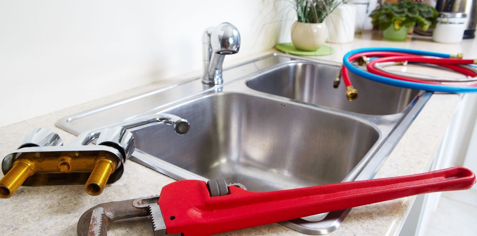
Check if pixel 78,160 is closer to camera than the white ceramic planter at 308,35. True or false?
=> true
What depth would a depth sensor at the camera report for the green silicone mat at 301,53, in meters? Number only.
=> 1.5
Of the two, pixel 162,13 and the white canister at 341,24, which one is farther back?
=> white canister at 341,24
What's the as-the-crow-flies distance from pixel 342,25 to the white ceramic planter at 308,35, in meters? Number only.
=> 0.3
What depth would a depth sensor at the camera report for pixel 407,11, in meters? Number only.
=> 1.8
